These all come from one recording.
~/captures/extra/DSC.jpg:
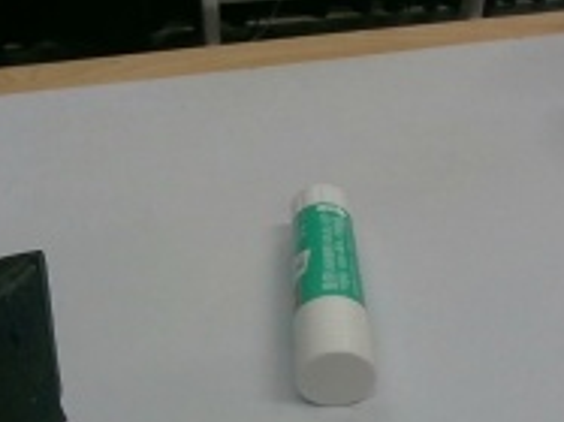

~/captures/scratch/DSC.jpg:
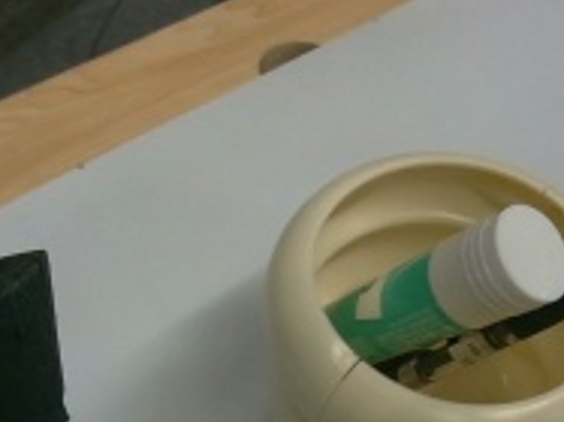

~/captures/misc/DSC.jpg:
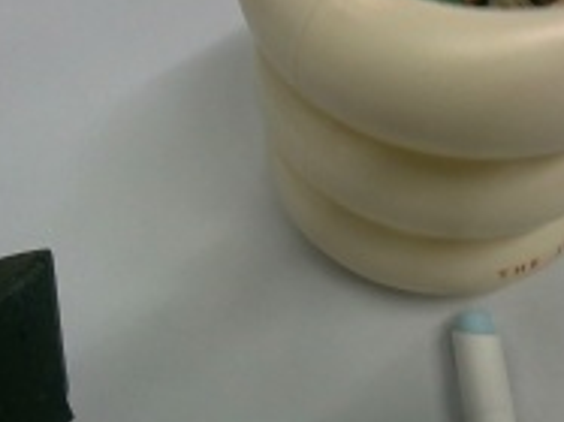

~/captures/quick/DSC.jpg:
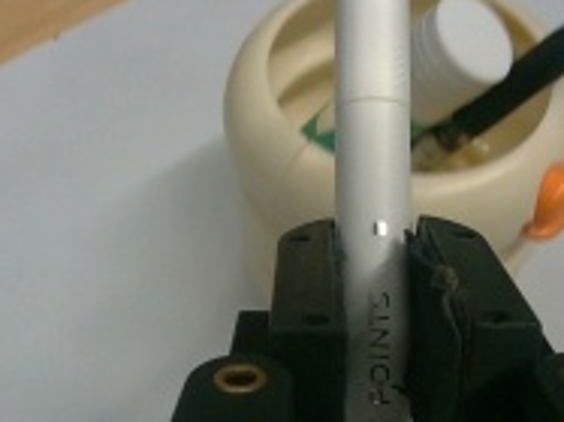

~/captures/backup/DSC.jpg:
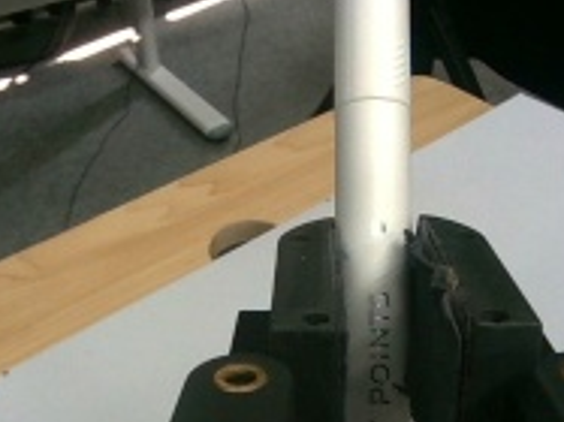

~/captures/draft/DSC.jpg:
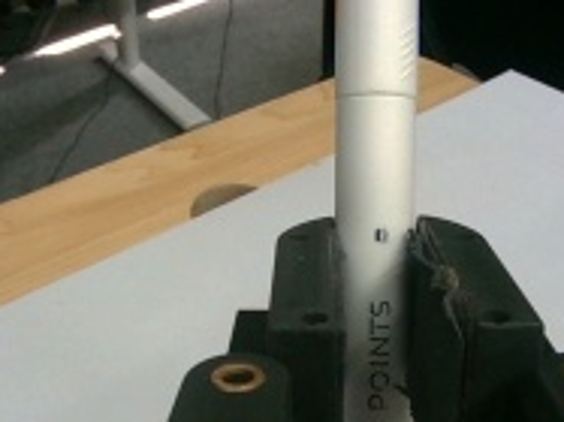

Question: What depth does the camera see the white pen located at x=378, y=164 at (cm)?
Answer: 8.8

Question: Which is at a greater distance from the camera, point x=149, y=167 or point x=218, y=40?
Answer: point x=218, y=40

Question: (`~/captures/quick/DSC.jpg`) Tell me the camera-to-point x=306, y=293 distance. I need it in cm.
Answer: 7.9

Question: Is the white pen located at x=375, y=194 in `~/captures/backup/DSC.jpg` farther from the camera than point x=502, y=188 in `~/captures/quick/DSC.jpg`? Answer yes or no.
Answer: No

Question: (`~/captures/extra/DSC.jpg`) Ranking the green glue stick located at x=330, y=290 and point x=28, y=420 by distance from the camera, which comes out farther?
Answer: green glue stick located at x=330, y=290

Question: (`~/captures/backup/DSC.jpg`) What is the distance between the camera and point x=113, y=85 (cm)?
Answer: 178.9

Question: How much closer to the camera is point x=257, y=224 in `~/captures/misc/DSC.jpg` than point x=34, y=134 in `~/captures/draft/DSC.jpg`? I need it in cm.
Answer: 135.2

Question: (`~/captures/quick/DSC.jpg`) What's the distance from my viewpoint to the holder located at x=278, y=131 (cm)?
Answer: 17.0

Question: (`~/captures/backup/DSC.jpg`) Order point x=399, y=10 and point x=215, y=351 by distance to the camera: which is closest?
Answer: point x=399, y=10

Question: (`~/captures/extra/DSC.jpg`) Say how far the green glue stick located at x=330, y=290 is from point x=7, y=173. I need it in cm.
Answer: 19.5

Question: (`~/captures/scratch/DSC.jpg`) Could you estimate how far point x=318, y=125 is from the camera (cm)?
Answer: 35.2

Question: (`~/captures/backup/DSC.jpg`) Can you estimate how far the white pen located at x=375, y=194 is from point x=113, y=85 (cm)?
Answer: 179.2

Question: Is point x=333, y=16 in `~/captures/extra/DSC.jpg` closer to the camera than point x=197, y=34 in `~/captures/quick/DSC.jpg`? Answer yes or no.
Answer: No

